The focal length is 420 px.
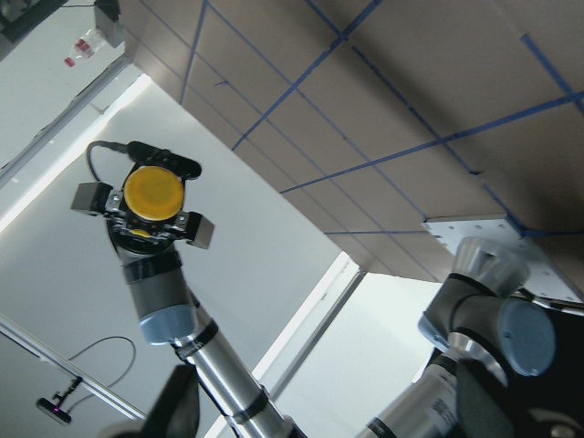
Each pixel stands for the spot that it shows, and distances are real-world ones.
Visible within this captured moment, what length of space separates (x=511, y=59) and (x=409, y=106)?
20.8 cm

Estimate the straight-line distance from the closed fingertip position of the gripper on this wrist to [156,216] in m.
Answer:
0.181

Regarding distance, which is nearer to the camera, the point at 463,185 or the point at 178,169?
the point at 178,169

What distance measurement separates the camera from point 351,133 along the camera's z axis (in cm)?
89.7

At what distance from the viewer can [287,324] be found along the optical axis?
2.780 m

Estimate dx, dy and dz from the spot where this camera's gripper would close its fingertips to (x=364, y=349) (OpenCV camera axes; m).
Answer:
(0.457, 0.872, 2.780)

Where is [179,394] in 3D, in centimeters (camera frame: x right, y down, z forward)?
(-3.5, 5.2, 12.4)

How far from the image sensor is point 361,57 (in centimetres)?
67.9

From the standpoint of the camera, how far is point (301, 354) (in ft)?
5.141

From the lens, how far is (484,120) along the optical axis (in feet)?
2.026

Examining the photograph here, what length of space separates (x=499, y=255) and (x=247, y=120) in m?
0.754

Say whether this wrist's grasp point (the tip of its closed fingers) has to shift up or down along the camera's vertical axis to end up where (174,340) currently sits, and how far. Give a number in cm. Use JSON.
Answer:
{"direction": "down", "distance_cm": 11.4}

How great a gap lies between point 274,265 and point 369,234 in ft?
4.902

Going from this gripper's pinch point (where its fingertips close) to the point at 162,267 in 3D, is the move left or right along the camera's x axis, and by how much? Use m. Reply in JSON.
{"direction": "left", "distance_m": 0.189}

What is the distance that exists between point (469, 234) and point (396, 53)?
1.468ft

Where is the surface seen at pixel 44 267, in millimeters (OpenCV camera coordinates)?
(-1432, 292, 2381)

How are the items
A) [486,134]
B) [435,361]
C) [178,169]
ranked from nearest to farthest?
[178,169] < [486,134] < [435,361]

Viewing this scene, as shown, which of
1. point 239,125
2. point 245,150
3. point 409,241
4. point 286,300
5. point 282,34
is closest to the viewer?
point 282,34

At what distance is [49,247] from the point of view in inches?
94.20

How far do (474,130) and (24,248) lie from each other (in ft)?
8.223

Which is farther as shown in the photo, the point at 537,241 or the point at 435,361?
the point at 537,241

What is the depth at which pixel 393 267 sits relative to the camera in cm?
146.7

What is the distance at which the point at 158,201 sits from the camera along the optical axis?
0.281 m

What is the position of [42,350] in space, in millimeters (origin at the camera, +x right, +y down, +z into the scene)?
(-778, 411, 1281)

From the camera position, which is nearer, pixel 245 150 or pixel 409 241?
pixel 409 241

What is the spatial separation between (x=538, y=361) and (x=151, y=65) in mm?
1332

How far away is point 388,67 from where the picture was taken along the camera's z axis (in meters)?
0.658
